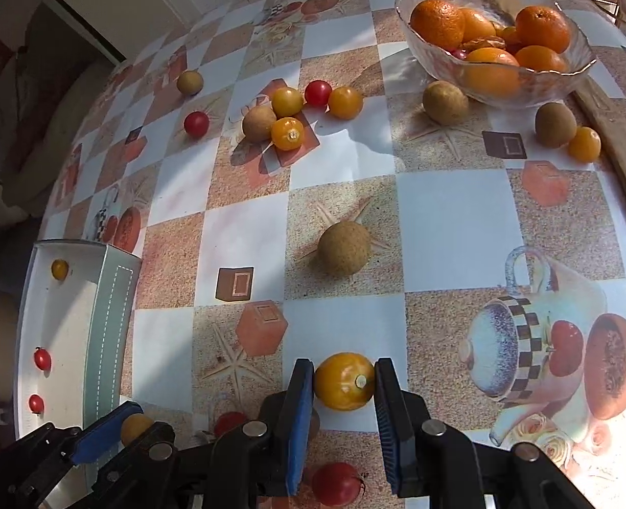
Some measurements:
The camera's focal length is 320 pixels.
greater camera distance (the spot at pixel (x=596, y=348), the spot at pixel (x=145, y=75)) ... The spot at pixel (x=145, y=75)
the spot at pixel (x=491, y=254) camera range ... 5.3 inches
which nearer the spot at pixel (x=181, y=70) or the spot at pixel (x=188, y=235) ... The spot at pixel (x=188, y=235)
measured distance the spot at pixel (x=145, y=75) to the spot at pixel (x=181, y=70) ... 4.0 inches
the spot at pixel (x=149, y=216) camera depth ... 9.2 inches
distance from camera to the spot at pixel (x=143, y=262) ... 8.6 inches
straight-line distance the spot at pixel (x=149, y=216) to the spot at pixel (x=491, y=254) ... 9.6 inches
